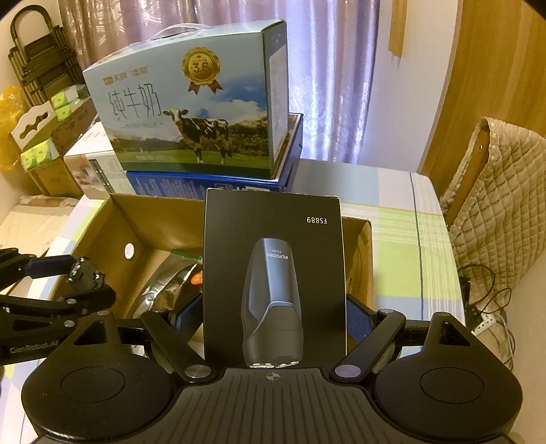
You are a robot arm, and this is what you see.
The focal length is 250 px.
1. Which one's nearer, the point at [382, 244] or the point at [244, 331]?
The point at [244, 331].
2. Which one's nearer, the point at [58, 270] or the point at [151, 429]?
The point at [151, 429].
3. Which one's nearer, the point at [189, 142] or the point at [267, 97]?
The point at [267, 97].
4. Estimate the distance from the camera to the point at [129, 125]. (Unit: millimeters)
304 mm.
